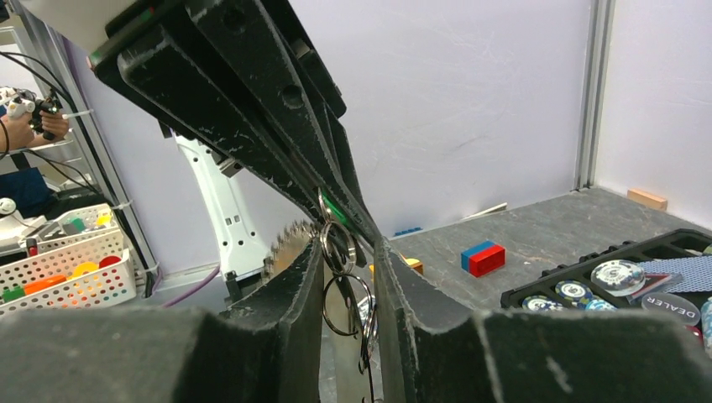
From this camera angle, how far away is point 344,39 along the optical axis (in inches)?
26.55

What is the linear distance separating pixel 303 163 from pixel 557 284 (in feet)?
1.48

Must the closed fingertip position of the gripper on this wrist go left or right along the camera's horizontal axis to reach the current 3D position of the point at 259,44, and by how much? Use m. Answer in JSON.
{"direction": "left", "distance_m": 0.031}

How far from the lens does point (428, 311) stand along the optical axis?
7.5cm

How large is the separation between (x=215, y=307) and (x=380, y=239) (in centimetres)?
58.6

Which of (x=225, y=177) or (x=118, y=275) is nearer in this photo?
(x=225, y=177)

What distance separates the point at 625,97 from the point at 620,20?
0.497ft

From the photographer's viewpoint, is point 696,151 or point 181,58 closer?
point 181,58

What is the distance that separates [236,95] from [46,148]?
0.69 meters

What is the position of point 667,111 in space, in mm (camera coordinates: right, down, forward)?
(587, -172, 674)

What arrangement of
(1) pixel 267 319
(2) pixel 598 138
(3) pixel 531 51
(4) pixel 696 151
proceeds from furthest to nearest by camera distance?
(2) pixel 598 138, (3) pixel 531 51, (4) pixel 696 151, (1) pixel 267 319

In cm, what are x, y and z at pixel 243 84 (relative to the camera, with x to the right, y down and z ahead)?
(-4.2, -4.5, 13.8)

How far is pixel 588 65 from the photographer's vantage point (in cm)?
78.3

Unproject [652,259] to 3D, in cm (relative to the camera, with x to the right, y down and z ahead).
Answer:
(40.5, 7.6, 48.7)

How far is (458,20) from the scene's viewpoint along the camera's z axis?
2.310ft

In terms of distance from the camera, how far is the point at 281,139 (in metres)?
0.15

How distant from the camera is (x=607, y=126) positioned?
808mm

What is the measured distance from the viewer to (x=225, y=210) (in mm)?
434

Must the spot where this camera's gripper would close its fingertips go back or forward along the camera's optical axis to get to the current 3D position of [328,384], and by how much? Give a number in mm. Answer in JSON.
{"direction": "forward", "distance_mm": 308}

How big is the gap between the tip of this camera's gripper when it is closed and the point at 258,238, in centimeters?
31.8

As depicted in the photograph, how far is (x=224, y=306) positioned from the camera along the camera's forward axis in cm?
63.8

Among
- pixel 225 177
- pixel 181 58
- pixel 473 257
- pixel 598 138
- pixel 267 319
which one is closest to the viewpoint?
pixel 267 319

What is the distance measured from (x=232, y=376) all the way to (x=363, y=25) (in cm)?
71.8

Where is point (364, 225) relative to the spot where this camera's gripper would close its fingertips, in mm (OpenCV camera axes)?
(6, -7, 9)

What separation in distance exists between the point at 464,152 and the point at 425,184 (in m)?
0.11

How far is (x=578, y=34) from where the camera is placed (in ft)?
2.50

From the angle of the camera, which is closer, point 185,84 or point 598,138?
point 185,84
